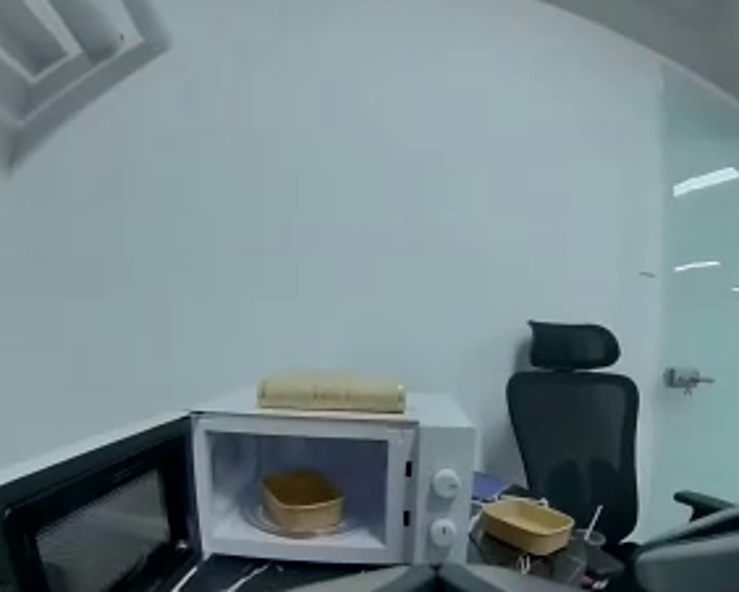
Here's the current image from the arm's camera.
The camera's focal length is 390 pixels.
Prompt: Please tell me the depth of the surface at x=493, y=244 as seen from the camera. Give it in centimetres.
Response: 129.5 centimetres

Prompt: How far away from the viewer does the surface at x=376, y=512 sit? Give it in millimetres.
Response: 625 millimetres

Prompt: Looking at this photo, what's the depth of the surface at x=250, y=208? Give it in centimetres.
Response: 122.6 centimetres

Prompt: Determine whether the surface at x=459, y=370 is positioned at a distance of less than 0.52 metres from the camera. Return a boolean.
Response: false

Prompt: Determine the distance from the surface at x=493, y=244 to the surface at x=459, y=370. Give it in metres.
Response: 0.440 metres

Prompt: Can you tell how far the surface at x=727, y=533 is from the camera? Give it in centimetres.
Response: 14.5 centimetres

